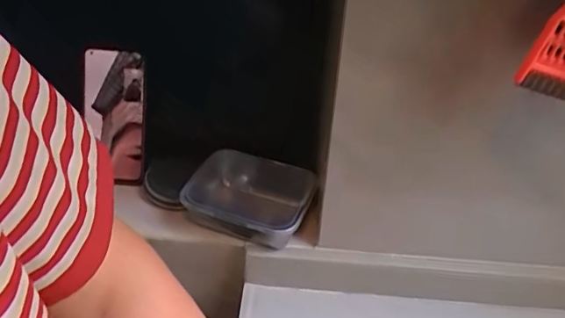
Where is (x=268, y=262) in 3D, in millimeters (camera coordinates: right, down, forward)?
(-16, 115, 557)

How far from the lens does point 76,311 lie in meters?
0.318

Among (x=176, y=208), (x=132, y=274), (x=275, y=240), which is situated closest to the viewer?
(x=132, y=274)

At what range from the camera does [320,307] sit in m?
0.563

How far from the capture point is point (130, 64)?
0.592m

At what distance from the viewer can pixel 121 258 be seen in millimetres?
312

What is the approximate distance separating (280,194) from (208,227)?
92 millimetres

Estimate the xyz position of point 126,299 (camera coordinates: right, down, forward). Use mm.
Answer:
(-97, 88, 313)

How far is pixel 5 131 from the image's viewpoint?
233 millimetres

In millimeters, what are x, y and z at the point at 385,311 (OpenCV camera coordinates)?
(115, 170, 560)

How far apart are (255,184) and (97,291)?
30.3cm

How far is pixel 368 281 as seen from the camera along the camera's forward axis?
54.9 centimetres

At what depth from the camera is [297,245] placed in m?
0.550

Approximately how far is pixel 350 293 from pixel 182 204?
212mm

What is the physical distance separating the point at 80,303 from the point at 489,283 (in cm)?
41.8

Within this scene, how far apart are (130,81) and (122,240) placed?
1.066 ft

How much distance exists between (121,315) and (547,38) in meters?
0.333

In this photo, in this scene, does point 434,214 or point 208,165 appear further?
point 434,214

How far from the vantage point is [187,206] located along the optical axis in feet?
1.811

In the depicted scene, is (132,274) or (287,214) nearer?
(132,274)

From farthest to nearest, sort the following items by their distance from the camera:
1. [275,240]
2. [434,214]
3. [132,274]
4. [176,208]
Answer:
1. [434,214]
2. [176,208]
3. [275,240]
4. [132,274]

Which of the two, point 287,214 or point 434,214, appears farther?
point 434,214

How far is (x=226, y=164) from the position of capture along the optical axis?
60.9cm
